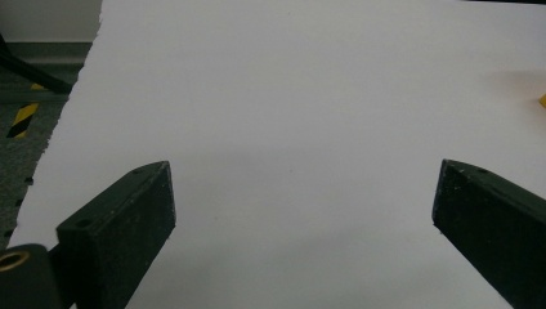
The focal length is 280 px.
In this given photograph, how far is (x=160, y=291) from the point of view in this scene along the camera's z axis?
0.127 m

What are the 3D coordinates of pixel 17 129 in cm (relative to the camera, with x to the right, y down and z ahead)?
(-97.3, -9.7, 105.5)

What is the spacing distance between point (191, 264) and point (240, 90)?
149 mm

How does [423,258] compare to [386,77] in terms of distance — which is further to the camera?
[386,77]

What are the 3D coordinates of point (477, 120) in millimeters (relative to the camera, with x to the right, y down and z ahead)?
(180, -30, 245)

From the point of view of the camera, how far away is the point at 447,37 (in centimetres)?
36.5

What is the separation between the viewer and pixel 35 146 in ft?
3.309

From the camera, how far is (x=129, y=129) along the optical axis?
7.63 inches

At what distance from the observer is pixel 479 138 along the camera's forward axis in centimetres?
22.7

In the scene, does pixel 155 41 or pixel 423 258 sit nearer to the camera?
pixel 423 258

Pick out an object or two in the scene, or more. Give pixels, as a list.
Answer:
- orange bowl (542,101)

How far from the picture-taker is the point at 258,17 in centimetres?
35.2

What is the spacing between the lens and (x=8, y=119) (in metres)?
1.083

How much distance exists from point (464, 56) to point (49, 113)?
1.389 m

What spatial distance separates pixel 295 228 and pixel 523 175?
0.178 m

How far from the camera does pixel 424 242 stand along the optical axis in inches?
6.19

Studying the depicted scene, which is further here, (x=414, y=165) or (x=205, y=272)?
(x=414, y=165)
